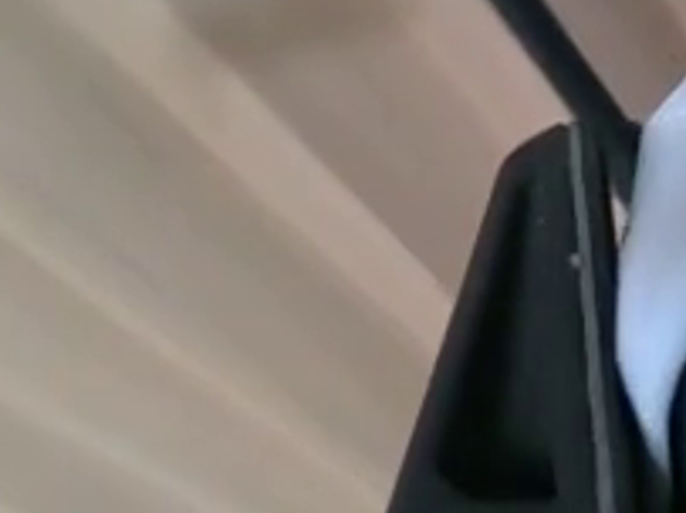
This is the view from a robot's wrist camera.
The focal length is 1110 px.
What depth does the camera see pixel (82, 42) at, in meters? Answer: about 0.676 meters
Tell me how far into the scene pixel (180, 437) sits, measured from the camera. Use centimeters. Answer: about 93.3 centimeters
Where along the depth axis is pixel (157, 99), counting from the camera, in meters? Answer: about 0.703 meters
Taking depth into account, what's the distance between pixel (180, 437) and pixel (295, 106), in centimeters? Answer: about 34.7 centimeters
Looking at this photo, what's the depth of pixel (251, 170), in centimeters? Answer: about 73.8 centimeters
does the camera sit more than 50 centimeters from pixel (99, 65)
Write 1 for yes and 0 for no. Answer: 1
